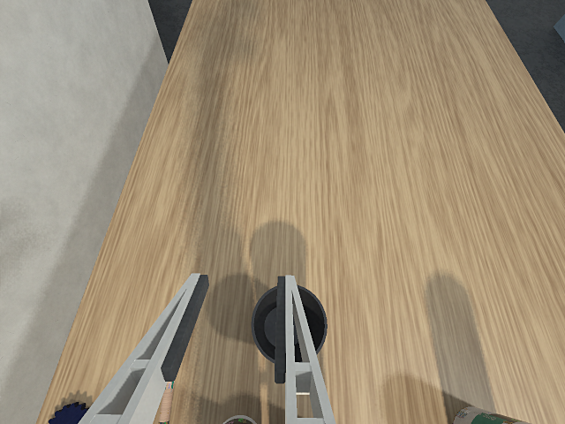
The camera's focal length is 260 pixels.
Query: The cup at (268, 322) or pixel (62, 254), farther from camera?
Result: Pixel (62, 254)
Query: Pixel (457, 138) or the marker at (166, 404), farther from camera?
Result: Pixel (457, 138)
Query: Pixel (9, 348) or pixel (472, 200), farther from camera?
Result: Pixel (9, 348)
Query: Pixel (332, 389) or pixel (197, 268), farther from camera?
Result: Pixel (197, 268)
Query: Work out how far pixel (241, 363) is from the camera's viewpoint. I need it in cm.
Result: 33.3 centimeters
